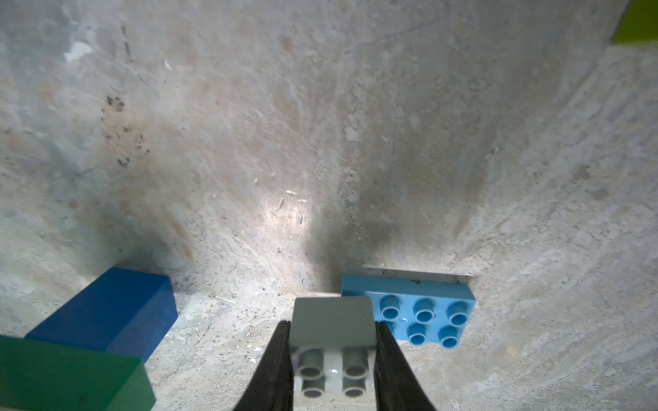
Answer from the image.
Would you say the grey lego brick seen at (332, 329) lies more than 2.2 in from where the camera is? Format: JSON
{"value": true}
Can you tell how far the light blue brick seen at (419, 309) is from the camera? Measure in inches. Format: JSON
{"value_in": 4}
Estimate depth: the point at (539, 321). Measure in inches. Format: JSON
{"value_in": 5}
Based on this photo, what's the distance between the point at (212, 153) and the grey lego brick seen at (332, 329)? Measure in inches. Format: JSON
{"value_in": 3}
